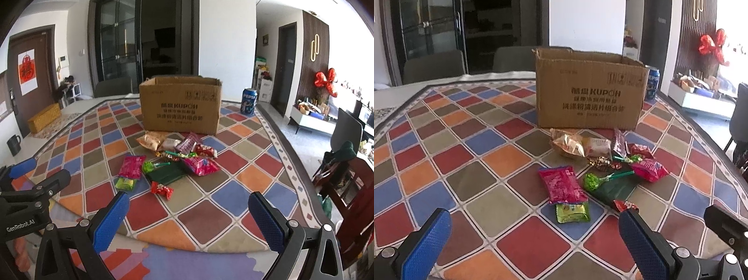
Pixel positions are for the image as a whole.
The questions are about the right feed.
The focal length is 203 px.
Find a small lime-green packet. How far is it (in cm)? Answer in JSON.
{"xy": [572, 212], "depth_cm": 24.5}
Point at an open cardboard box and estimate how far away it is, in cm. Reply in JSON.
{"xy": [590, 90], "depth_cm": 37.1}
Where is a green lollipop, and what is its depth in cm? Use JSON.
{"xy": [591, 181], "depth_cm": 27.9}
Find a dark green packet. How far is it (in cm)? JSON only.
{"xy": [617, 190], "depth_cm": 27.4}
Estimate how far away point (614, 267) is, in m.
0.189
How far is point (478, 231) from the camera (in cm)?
23.8
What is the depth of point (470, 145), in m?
0.390
